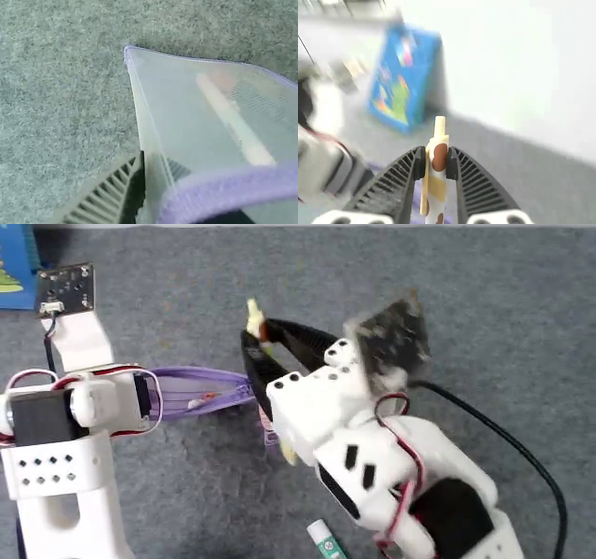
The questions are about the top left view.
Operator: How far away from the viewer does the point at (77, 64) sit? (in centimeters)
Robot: 28.7 cm.
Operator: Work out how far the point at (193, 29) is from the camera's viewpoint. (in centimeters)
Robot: 28.8 cm.
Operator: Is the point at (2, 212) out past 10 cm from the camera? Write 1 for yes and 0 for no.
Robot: 1
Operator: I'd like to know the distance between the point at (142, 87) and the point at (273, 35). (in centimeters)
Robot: 14.6 cm.
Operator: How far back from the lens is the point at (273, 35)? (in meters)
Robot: 0.287 m.
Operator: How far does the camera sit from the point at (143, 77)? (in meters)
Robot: 0.240 m.
